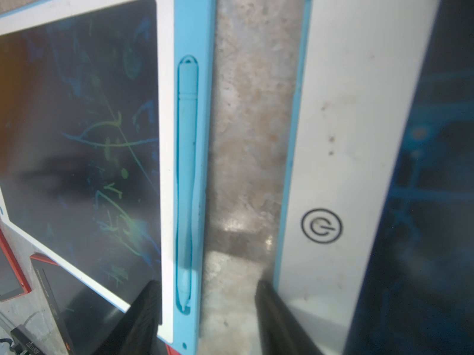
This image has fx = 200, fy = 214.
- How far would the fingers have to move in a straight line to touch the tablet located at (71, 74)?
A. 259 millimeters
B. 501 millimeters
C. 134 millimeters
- C.
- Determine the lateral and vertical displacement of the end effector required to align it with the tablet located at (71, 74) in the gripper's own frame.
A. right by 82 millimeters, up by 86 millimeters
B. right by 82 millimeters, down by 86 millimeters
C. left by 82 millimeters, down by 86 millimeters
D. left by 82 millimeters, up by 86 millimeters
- D.
